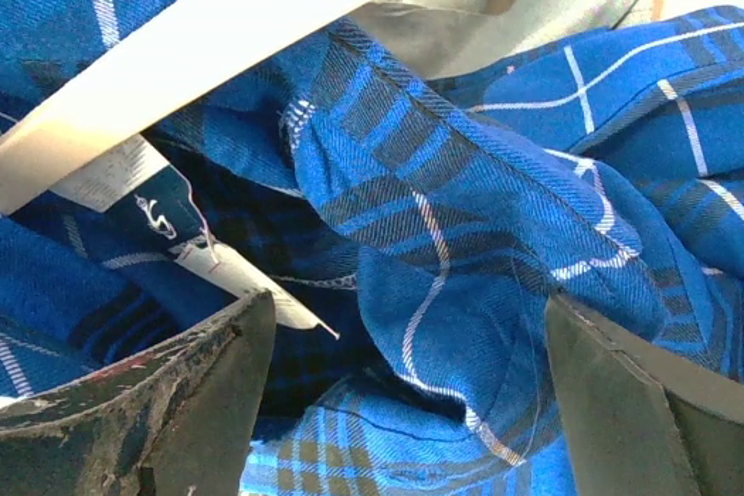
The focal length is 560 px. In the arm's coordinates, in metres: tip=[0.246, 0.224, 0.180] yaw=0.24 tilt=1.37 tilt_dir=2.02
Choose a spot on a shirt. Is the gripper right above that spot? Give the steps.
Shirt: at (539, 211)
Going straight down, the gripper lands at: (418, 307)
Offset right in the image ≈ 0.041 m
Offset up in the image ≈ 0.015 m
Image right, in the arm's axes = (cos(yaw), sin(yaw)) = (cos(0.24), sin(0.24)) = (0.971, 0.238)
Image up, in the arm's axes = (-sin(yaw), cos(yaw)) = (-0.238, 0.971)
Move = offset right × image right + offset up × image up = 0.041 × (0.971, 0.238) + 0.015 × (-0.238, 0.971) = (0.036, 0.024) m
Goal = tip + move = (0.246, 0.224) + (0.036, 0.024) = (0.282, 0.248) m
Length of the move = √(0.036² + 0.024²) = 0.043 m
Lined up (within 0.02 m)? 0.043 ≥ 0.02, so no
